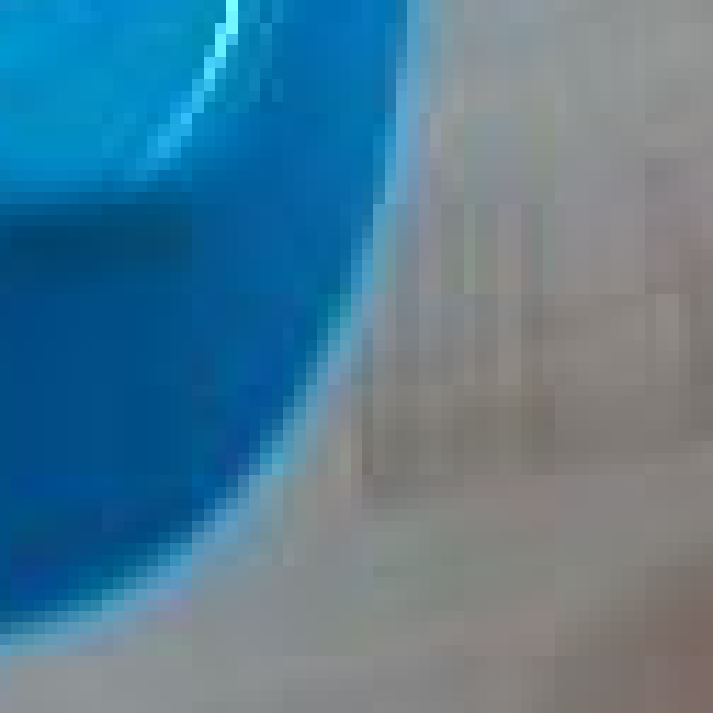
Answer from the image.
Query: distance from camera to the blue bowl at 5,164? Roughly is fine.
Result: 194 millimetres
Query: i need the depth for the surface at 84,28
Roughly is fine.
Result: 191 millimetres
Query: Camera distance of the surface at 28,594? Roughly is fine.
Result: 169 millimetres
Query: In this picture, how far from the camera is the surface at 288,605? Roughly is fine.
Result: 215 millimetres
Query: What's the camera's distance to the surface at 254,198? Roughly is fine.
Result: 181 millimetres
